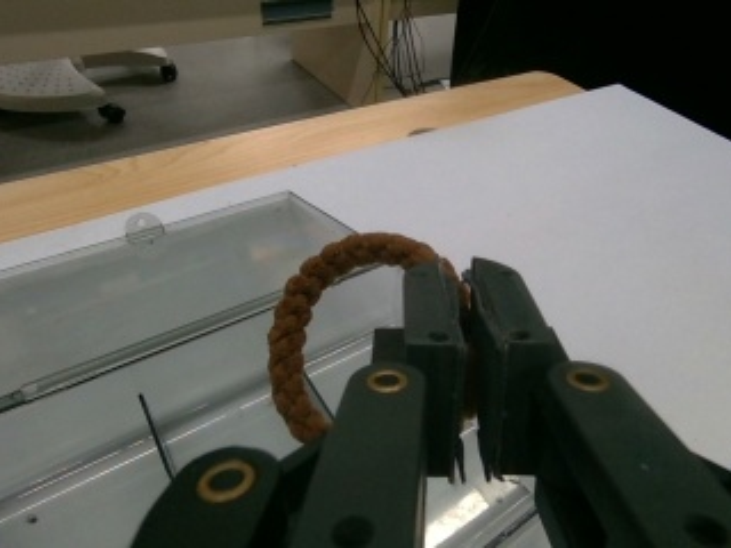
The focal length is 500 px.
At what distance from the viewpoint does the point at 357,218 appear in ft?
1.078

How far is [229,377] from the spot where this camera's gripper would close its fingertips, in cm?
14.1

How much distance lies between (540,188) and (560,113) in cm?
14.5

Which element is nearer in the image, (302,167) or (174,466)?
(174,466)

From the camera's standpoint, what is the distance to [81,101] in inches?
59.50

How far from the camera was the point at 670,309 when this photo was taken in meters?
0.282

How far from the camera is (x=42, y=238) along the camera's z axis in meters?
0.297

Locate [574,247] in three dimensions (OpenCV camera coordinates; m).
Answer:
(0.139, -0.018, 0.319)

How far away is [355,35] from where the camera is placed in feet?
5.102

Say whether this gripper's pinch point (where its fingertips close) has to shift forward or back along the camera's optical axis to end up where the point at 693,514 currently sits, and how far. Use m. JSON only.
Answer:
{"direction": "back", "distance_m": 0.066}

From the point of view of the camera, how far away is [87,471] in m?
0.198

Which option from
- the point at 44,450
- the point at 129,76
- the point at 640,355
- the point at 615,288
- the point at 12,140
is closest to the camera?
the point at 44,450

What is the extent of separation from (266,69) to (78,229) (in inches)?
72.44

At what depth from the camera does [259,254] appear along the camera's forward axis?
292 mm

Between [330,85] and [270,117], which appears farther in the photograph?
[330,85]

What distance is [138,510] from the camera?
0.189 metres

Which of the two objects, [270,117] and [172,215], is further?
[270,117]

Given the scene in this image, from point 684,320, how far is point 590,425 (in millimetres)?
270

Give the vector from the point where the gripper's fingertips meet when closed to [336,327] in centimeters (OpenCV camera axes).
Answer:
(-3.3, 1.9, 13.5)

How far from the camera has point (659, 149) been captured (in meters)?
0.426

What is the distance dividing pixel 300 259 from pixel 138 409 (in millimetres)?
118

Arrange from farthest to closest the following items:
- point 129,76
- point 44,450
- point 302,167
point 129,76 > point 302,167 > point 44,450

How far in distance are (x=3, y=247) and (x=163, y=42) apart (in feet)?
3.787

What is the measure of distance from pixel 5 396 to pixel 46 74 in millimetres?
1702

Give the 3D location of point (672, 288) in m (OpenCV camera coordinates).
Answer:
(0.193, 0.009, 0.295)

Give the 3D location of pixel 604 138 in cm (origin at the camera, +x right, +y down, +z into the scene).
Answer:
(21.7, -12.4, 43.3)

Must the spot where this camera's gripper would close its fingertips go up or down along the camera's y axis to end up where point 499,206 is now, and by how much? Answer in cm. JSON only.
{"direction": "up", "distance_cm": 5.6}
